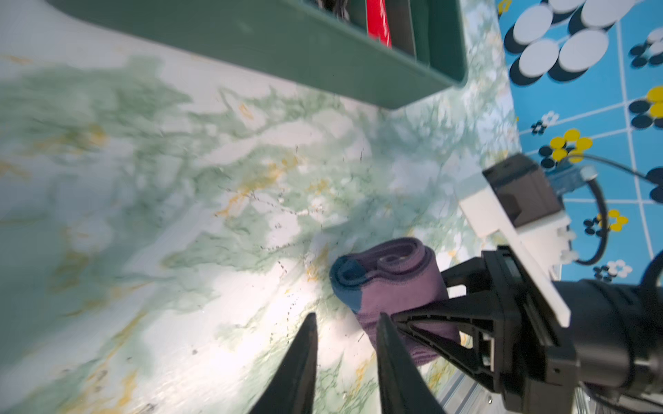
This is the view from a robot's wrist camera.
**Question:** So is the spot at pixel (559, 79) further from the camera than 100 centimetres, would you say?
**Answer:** Nope

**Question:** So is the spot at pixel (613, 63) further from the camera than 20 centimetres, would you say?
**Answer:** Yep

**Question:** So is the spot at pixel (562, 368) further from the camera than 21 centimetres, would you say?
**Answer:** Nope

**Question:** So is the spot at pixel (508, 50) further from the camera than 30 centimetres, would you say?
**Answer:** Yep

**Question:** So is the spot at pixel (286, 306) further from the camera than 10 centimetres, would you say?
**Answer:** Yep

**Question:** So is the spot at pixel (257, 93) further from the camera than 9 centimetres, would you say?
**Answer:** Yep

